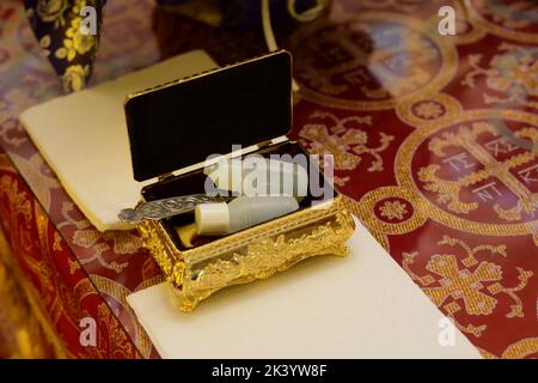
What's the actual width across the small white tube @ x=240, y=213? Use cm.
1.9 centimeters

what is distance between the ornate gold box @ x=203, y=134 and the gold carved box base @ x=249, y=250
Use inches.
3.5 inches

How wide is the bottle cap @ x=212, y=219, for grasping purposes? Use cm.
2.0 centimeters

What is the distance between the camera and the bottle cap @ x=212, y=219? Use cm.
78.6 centimeters

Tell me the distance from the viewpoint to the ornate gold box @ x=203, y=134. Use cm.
83.2 centimeters

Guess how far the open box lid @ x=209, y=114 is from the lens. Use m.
0.825 meters

